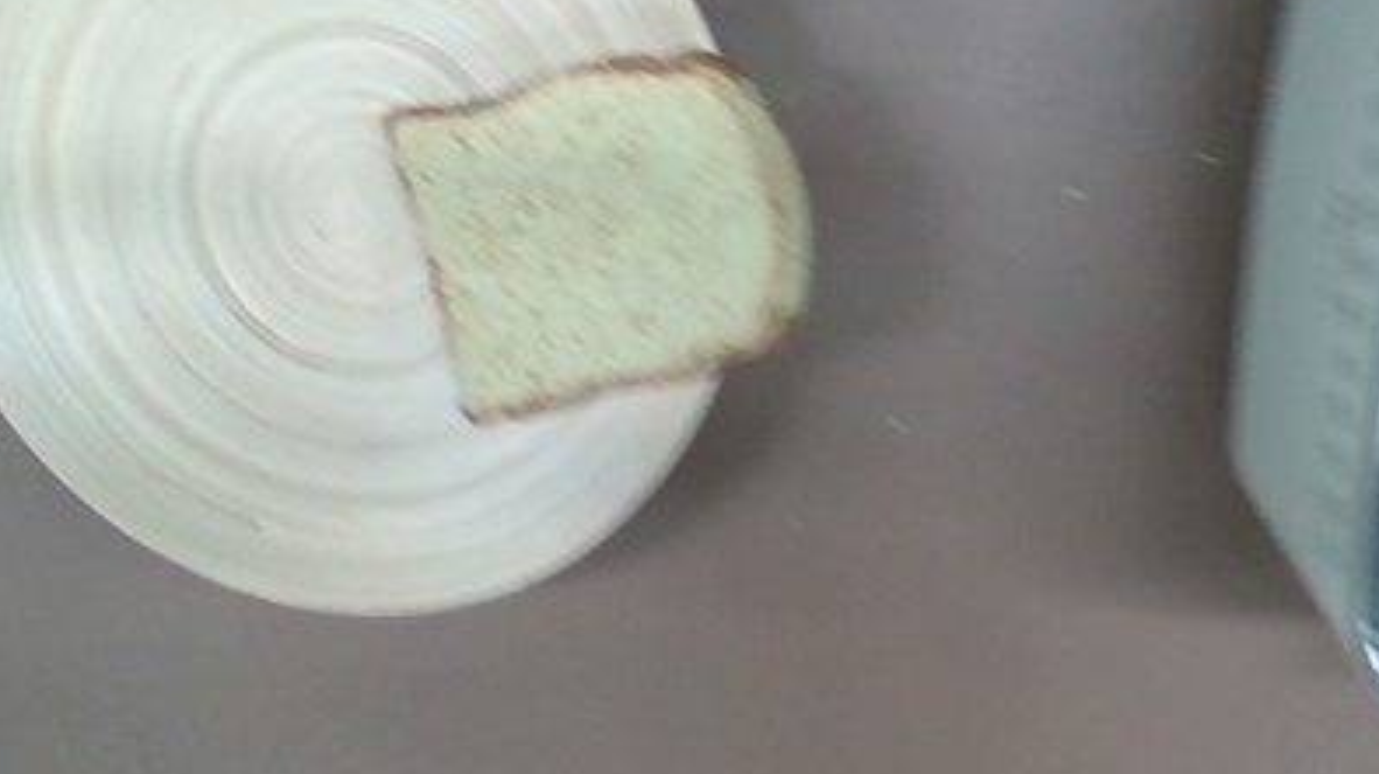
The span of the bread located at <614, 229> from edge to edge is 13.5 centimeters.
